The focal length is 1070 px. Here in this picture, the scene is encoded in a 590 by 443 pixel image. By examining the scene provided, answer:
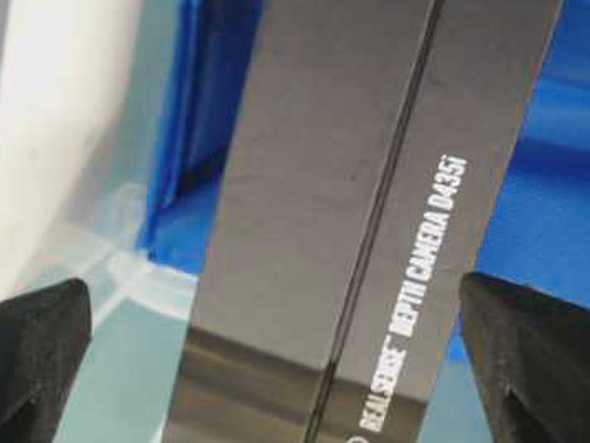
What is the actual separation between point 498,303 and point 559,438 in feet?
0.074

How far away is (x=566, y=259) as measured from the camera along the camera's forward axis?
29.4 cm

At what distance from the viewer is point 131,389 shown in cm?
29.1

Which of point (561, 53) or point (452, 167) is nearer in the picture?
point (452, 167)

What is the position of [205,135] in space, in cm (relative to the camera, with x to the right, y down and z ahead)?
(-2.5, -2.3, 29.3)

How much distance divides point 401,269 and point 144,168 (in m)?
0.107

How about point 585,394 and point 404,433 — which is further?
point 404,433

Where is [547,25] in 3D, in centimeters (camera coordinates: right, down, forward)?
(4.5, -3.5, 19.2)

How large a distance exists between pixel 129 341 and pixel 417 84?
13.9 cm

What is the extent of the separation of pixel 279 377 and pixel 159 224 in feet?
0.323

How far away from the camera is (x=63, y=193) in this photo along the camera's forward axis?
0.809ft

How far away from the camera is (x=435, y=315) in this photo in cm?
21.2

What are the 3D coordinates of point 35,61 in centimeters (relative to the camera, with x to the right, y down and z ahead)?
(-5.0, -3.1, 20.8)

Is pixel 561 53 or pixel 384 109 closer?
pixel 384 109

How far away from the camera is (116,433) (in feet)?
0.899

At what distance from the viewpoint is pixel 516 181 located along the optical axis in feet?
0.951

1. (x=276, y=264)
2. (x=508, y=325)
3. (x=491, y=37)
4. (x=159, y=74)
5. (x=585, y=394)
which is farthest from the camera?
(x=159, y=74)

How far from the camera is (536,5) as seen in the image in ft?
0.627

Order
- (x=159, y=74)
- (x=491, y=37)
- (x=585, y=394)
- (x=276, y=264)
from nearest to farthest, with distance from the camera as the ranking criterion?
(x=585, y=394)
(x=491, y=37)
(x=276, y=264)
(x=159, y=74)

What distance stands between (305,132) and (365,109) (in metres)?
0.012

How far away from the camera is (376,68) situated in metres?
0.199

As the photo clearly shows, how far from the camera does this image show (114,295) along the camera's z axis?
30.6 cm
